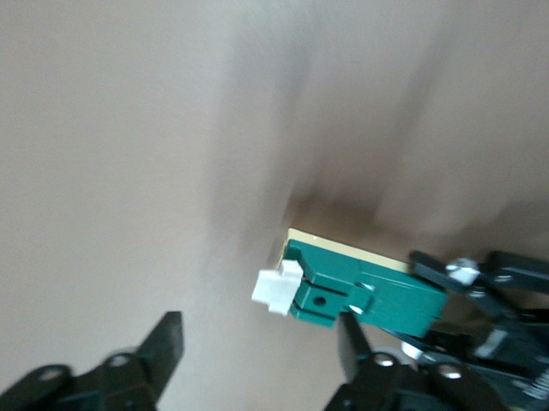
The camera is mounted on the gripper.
Report the point-to-point distance between the spot at pixel x=256, y=252 and the spot at pixel x=226, y=369. In millimetres, please. Number only.
=> 132
What depth does the camera see the spot at pixel x=379, y=391 at? In millimetres, please. Number only.
=> 94
As seen in the photo, which lies farther from the camera: the spot at pixel x=256, y=252 or the spot at pixel x=287, y=389?
=> spot at pixel x=287, y=389
Which is closer: the spot at pixel x=421, y=115, the spot at pixel x=251, y=390?
=> spot at pixel x=421, y=115
Does the spot at pixel x=120, y=110 or the spot at pixel x=226, y=369 sit farther from the camera?
=> spot at pixel x=226, y=369
distance the spot at pixel x=120, y=110 and the spot at pixel x=421, y=115
In millimetres, please. Number only.
=> 197
Between the spot at pixel x=379, y=391 and the spot at pixel x=251, y=390, what's the distance? In millimetres, please. Number only.
=> 263
